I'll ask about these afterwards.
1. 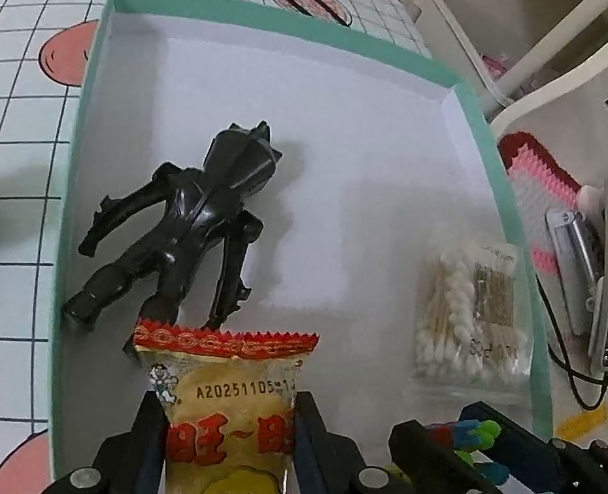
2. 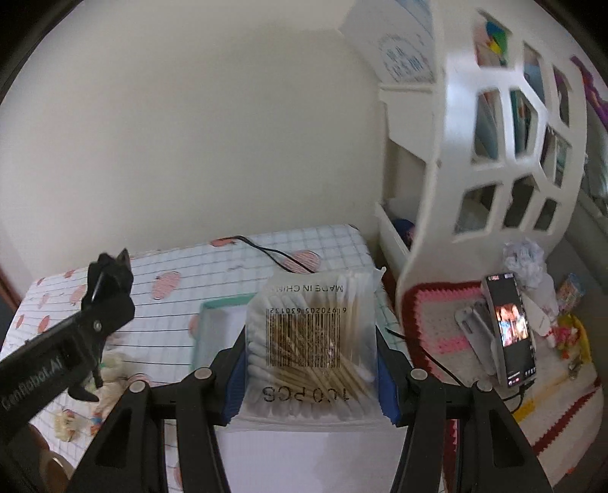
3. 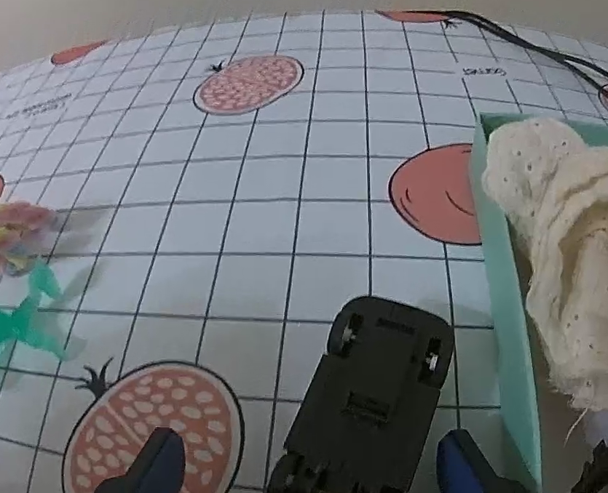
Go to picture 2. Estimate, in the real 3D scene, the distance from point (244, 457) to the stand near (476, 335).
approximately 29.4 centimeters

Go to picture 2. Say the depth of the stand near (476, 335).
approximately 22.6 centimeters

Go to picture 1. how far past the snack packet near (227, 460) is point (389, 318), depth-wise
approximately 6.9 centimeters

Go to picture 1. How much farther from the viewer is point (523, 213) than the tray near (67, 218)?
approximately 16.1 centimeters

